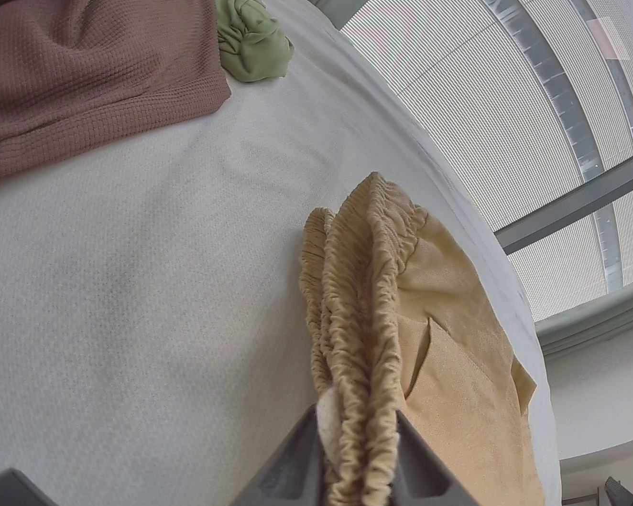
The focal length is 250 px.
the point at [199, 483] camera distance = 2in
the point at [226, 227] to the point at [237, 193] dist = 1in
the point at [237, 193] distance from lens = 5in
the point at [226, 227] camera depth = 5in
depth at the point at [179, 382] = 3in
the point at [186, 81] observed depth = 5in
